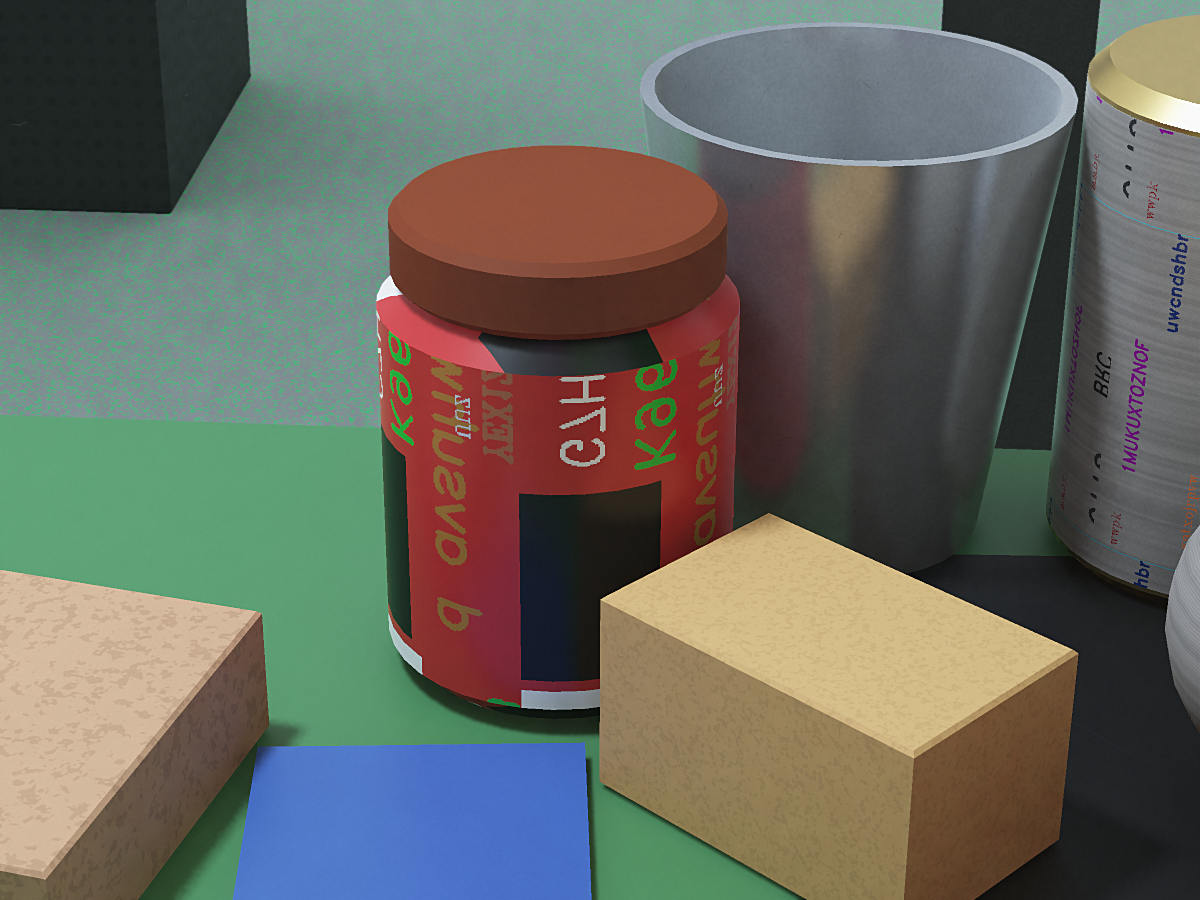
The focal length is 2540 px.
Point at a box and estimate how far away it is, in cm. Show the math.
Position in the image: (834, 718)
Edges: (600, 622), (1059, 828)
Span in pixels = √((1059 - 600)² + (828 - 622)²) = 503 px
Real span ≈ 9.1 cm
Depth = focal length · real span / span in pixels = 2540 · 9.1 / 503 = 46.0 cm
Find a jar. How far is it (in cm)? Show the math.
Position in the image: (548, 409)
Edges: (558, 145), (558, 718)
Span in pixels = 718 - 145 = 573 px
Real span ≈ 11.3 cm
Depth = focal length · real span / span in pixels = 2540 · 11.3 / 573 = 50.1 cm
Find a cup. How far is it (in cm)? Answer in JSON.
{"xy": [869, 261], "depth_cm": 50.0}
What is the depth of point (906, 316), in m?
0.508
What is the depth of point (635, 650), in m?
0.455
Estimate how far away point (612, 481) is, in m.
0.468
